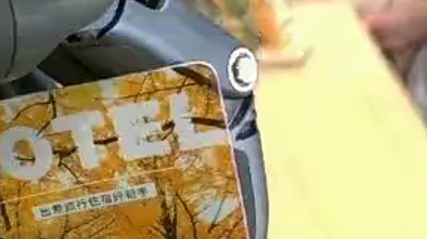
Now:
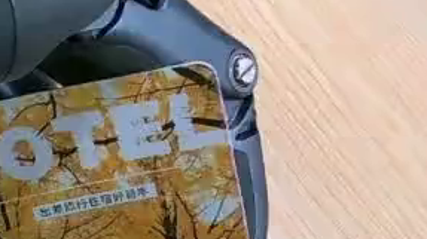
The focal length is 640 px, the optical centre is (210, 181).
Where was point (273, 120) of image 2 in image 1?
out of view
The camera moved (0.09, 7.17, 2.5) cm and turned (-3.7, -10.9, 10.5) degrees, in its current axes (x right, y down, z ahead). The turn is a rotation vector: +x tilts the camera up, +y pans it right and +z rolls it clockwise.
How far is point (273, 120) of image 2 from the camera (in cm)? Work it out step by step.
Match in image 1: out of view, so can't triangulate
Depth by eye: about 27.3 cm
